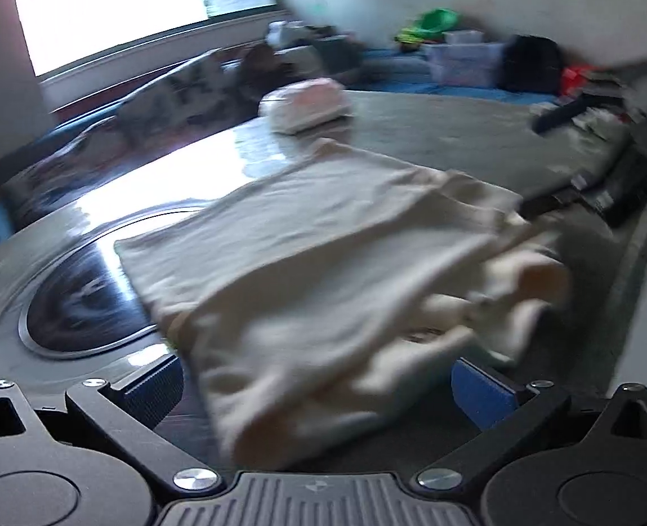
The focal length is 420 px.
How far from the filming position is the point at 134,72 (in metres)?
2.338

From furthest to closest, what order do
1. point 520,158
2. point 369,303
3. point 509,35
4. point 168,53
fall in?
1. point 168,53
2. point 509,35
3. point 520,158
4. point 369,303

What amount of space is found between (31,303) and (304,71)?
2.184 metres

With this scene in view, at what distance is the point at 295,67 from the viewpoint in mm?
2141

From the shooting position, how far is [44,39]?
1.941m

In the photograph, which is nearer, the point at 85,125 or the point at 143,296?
the point at 143,296

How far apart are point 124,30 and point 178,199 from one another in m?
2.643

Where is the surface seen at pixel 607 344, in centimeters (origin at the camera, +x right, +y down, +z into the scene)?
(15.4, 4.5, 18.7)

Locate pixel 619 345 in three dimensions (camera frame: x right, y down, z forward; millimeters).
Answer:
(161, 45, 183)

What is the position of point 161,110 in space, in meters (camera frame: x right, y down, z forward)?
(-0.770, -0.726, 1.795)

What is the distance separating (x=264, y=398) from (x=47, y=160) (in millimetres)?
1858

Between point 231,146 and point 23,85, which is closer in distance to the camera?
point 231,146

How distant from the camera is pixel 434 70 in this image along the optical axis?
2.098 metres

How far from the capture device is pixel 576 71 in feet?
5.009

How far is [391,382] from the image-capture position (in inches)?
7.14

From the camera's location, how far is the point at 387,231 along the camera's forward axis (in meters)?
0.298

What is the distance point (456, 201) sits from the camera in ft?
0.996

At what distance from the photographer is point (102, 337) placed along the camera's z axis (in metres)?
0.283

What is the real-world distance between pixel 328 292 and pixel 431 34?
2.269m

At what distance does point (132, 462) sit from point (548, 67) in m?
2.204

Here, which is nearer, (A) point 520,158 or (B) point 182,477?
(B) point 182,477

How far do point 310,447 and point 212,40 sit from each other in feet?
10.220

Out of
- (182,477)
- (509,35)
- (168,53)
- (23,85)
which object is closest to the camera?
(182,477)
